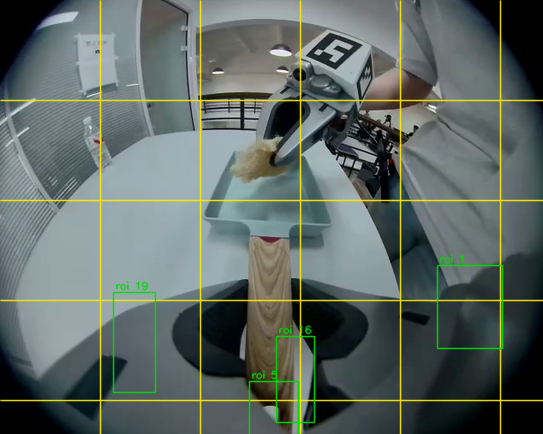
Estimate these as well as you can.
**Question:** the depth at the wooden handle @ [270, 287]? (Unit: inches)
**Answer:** 3.7

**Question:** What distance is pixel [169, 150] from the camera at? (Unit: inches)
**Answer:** 13.7

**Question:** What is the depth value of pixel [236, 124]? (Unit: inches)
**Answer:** 72.6

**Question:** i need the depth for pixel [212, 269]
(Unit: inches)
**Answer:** 5.5

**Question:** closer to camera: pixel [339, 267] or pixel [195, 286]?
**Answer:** pixel [195, 286]

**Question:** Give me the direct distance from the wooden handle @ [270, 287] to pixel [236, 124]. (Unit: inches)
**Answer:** 95.9

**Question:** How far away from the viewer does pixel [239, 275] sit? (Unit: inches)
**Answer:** 5.5

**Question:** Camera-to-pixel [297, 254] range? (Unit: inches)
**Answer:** 6.5

